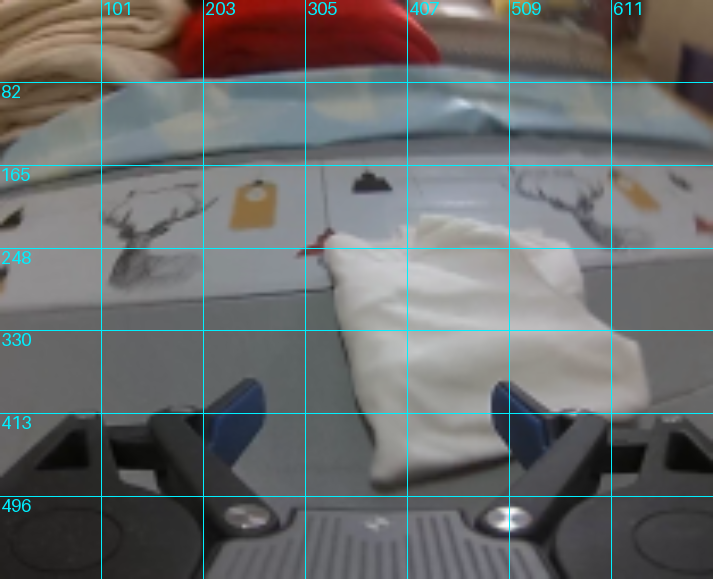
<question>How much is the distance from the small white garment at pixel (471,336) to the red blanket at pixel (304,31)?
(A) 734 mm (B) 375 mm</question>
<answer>(A)</answer>
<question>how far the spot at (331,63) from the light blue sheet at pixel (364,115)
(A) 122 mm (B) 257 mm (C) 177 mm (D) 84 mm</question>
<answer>(C)</answer>
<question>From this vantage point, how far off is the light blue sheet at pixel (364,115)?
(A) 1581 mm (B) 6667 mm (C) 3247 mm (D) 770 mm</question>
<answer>(D)</answer>
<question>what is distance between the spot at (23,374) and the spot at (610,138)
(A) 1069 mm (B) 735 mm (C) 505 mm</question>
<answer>(A)</answer>
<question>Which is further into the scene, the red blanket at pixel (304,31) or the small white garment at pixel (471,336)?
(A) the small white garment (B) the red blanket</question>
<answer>(B)</answer>
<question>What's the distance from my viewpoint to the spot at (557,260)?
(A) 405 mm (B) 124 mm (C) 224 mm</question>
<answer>(A)</answer>
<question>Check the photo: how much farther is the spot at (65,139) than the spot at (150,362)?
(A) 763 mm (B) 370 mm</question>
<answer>(B)</answer>
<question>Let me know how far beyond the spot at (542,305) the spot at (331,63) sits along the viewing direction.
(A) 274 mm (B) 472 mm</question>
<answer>(B)</answer>
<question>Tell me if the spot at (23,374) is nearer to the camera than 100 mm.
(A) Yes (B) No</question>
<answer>(B)</answer>
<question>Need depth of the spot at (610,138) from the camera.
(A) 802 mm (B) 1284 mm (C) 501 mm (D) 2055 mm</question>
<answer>(A)</answer>
